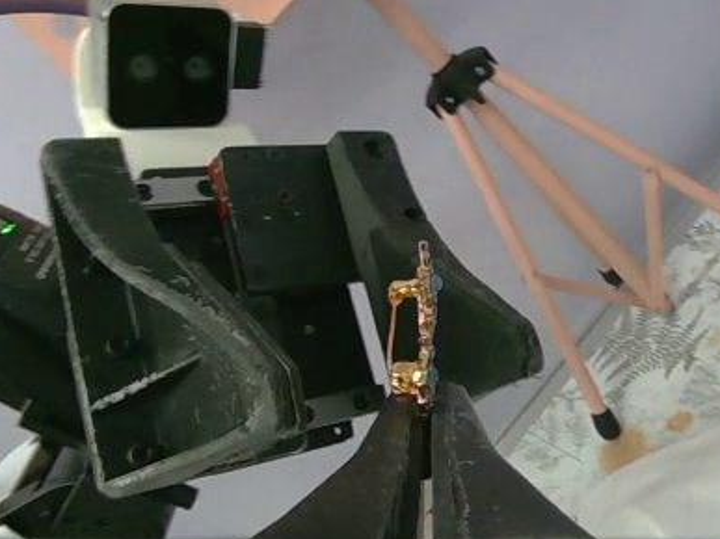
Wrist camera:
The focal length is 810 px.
**Can you tell how far pixel (577,15) is from the camera? A rough figure will do. Reply in plain English.**
It's about 796 mm away.

**If I'm looking through this camera, how far away is the brooch seen at (417,337)? A rough figure will do. Reply in plain English.**
It's about 137 mm away.

**From where the camera stands, is pixel (320,285) or pixel (134,441) closer? Reply in plain English.**
The closer one is pixel (134,441).

